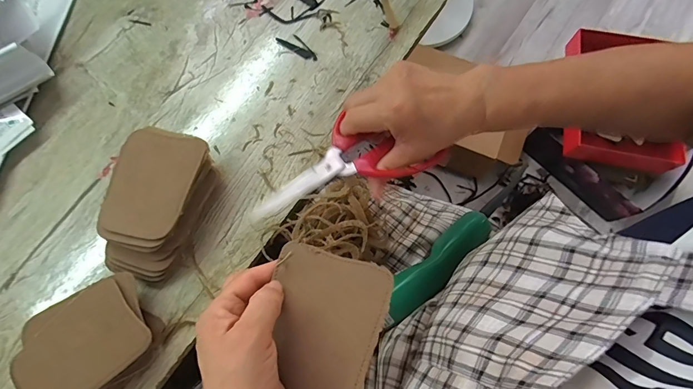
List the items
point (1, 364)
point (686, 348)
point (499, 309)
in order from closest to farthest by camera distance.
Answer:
point (686, 348)
point (499, 309)
point (1, 364)

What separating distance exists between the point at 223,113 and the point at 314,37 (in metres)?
0.165

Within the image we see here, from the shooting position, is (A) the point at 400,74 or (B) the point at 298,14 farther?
(B) the point at 298,14

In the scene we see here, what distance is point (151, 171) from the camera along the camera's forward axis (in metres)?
0.387

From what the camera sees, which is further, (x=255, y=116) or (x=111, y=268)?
(x=255, y=116)

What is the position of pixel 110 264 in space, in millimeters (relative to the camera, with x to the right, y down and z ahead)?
(-263, 78, 408)

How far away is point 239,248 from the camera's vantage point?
1.379ft

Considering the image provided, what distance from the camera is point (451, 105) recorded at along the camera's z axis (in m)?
0.298

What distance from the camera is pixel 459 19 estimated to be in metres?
1.162

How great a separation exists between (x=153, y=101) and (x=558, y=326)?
0.501 metres

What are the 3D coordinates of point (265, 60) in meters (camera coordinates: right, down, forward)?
(-0.110, -0.183, 0.497)

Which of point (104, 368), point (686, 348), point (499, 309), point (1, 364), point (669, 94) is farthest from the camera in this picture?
point (1, 364)

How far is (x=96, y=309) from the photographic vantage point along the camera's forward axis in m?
0.362

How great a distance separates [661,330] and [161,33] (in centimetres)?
60.9

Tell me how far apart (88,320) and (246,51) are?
0.370 m

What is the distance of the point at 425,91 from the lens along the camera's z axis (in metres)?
0.293

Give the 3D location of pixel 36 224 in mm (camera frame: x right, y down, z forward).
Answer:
(-367, 35, 433)

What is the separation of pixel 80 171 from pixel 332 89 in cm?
33.0

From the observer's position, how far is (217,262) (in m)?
0.415

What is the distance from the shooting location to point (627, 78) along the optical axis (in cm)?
29.1

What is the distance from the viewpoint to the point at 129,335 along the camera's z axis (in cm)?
35.5

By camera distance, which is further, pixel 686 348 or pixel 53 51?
pixel 53 51

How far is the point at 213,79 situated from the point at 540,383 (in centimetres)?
48.4
